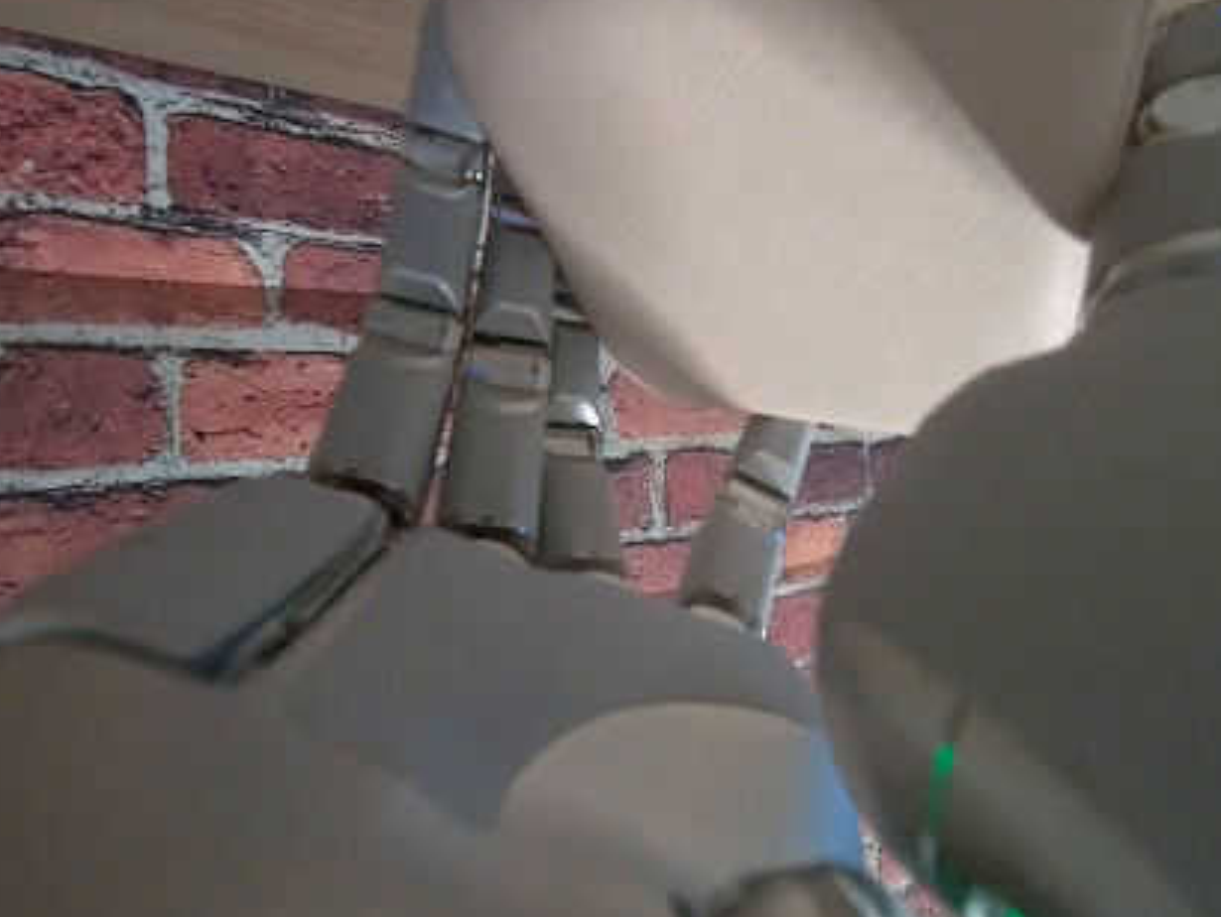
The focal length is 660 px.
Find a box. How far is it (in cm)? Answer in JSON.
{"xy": [808, 129], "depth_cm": 8.9}
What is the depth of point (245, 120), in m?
0.401
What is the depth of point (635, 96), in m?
0.095
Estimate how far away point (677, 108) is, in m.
0.094
